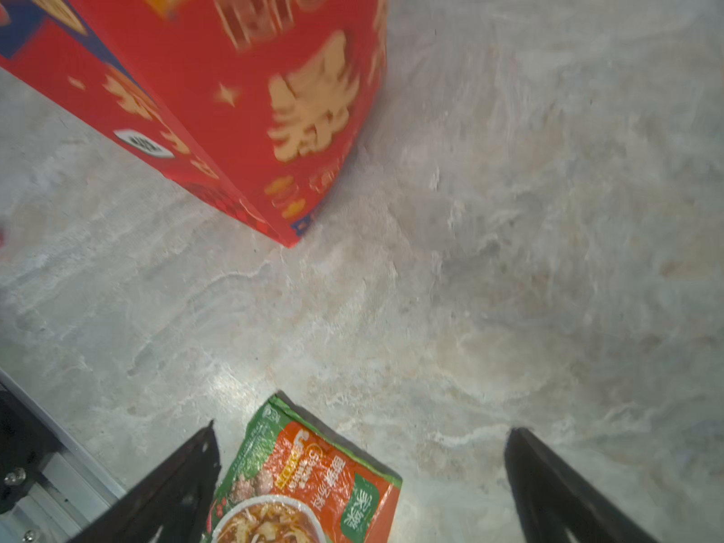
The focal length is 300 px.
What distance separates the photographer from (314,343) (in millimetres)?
280

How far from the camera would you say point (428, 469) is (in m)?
0.255

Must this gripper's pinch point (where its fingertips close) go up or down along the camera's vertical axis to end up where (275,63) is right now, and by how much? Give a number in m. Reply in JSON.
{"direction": "up", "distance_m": 0.134}

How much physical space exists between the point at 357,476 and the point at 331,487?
0.90 inches

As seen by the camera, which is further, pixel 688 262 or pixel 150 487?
pixel 688 262

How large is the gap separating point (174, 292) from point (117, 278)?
0.064 m

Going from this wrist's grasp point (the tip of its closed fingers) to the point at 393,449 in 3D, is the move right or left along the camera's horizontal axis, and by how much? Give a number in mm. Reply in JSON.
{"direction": "right", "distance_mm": 27}

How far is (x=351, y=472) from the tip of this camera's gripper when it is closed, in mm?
189

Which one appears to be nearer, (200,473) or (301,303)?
(200,473)

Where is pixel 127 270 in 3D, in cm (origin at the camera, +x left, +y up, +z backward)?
(23.7, 0.1, -31.0)

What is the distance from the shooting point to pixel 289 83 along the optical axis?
141mm

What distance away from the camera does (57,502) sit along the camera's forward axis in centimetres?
28.1

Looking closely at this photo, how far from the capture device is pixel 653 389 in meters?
0.247

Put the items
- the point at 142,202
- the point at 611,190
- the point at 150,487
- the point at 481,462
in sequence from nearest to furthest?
the point at 150,487
the point at 481,462
the point at 611,190
the point at 142,202

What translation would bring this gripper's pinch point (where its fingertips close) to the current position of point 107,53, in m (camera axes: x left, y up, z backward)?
(0.086, 0.121, -0.011)

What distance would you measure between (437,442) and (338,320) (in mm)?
129

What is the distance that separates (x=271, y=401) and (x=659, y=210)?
379 mm

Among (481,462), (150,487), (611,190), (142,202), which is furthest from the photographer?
(142,202)

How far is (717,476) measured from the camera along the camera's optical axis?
0.770ft

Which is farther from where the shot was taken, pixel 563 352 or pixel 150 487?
pixel 563 352

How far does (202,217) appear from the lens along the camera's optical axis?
0.311 m

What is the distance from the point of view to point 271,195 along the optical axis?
0.697 ft

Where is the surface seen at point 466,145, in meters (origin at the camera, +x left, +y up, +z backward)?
(-0.101, 0.115, -0.295)

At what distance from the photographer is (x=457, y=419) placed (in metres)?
0.258

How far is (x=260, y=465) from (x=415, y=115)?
13.06 inches

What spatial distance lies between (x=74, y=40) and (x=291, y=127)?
3.41 inches

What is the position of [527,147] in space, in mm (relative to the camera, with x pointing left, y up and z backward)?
(-158, 111, -289)
